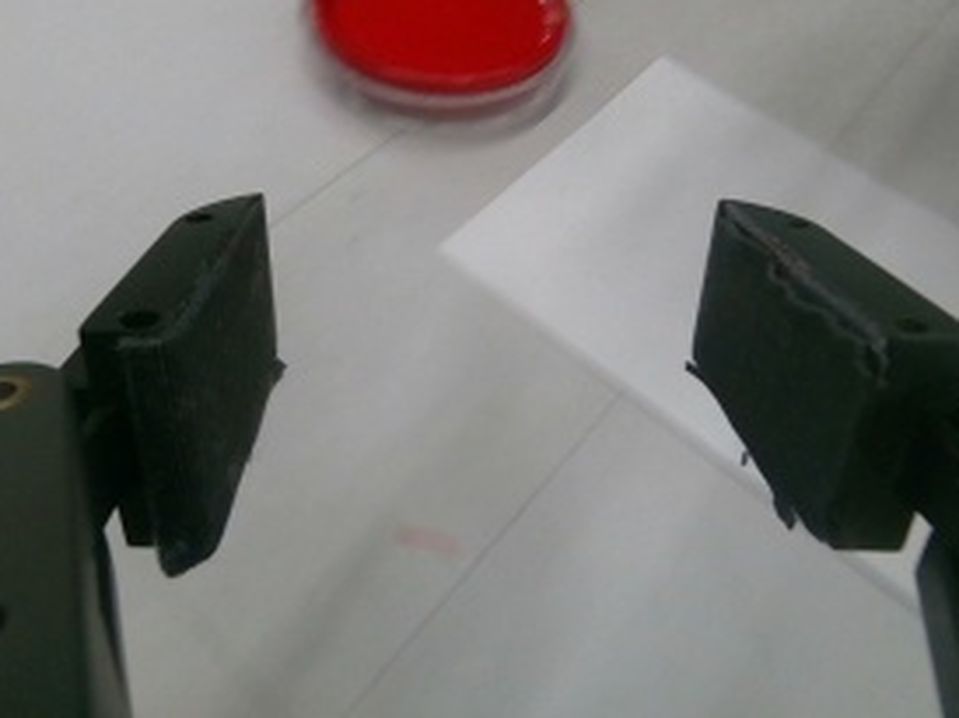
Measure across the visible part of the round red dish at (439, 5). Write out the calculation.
True size ≈ 7.5 cm
Edges: (312, 1), (569, 24)
Apparent size = √((569 - 312)² + (24 - 1)²) = 258 px
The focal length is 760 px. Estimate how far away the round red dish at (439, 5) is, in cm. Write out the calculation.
Distance from the camera = focal length × true size / apparent size = 760 × 7.5 / 258 = 22.1 cm
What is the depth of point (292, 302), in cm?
17.9
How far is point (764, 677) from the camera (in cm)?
14.0
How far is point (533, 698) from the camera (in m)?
0.135
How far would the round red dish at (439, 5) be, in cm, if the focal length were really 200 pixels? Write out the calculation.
Distance from the camera = focal length × true size / apparent size = 200 × 7.5 / 258 = 5.8 cm
